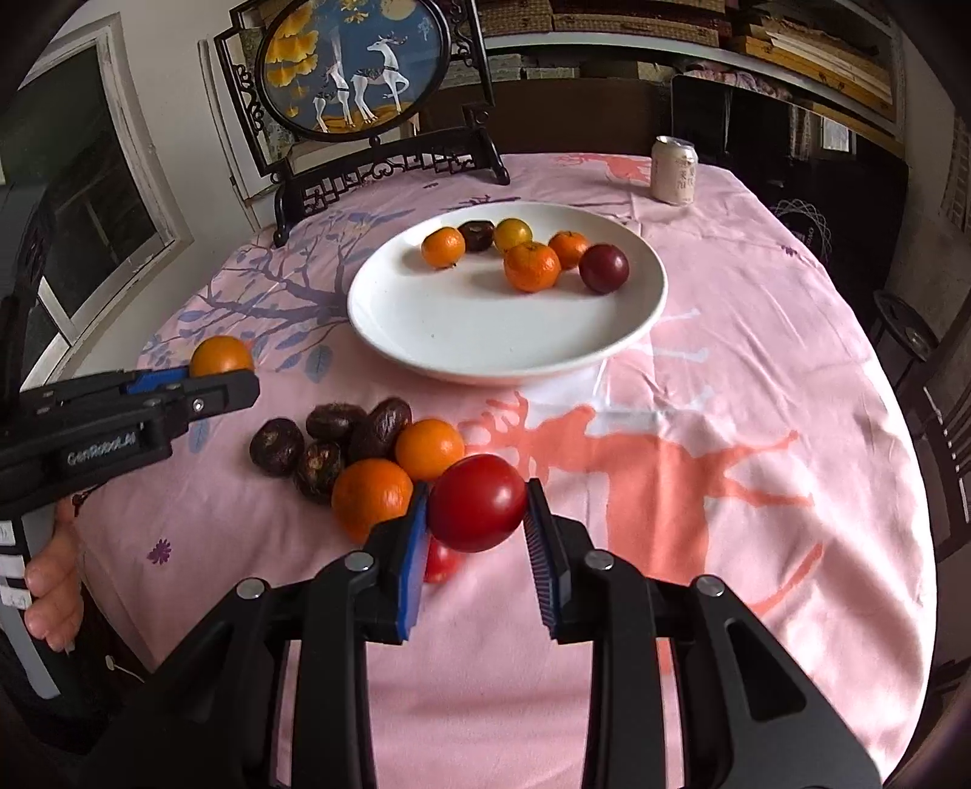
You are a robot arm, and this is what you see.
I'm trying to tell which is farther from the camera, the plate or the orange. the plate
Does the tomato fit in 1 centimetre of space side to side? no
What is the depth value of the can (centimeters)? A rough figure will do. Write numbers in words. thirty-seven centimetres
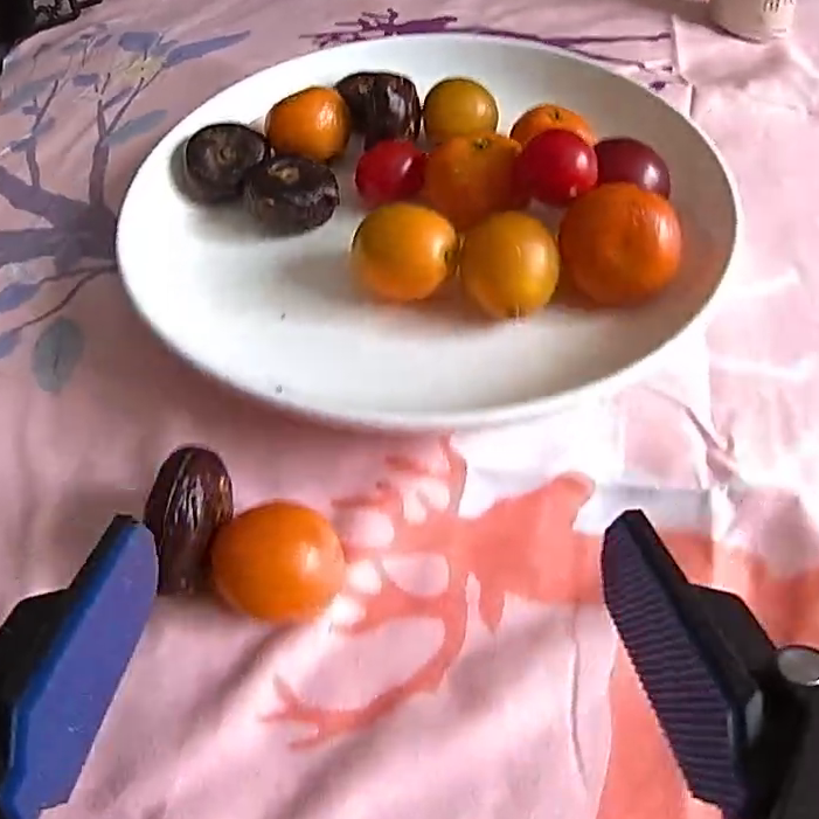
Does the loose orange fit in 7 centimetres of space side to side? yes
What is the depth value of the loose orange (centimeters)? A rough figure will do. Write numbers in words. nineteen centimetres
